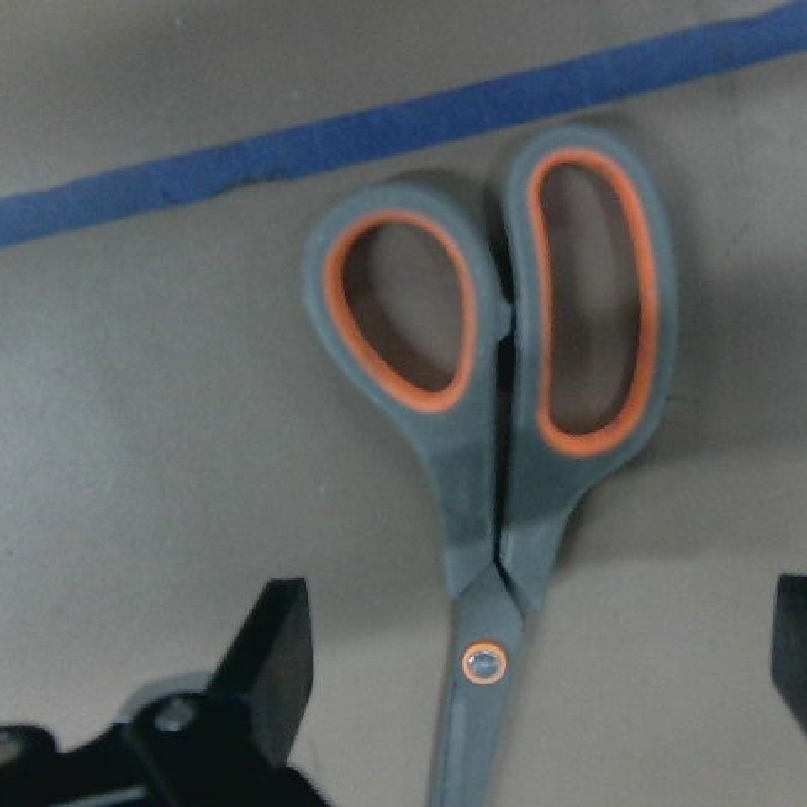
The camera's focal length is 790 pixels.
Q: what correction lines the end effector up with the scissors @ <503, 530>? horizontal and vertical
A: Left by 0.8 cm and up by 0.5 cm
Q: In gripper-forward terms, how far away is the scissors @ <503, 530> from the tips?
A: Approximately 2.1 cm
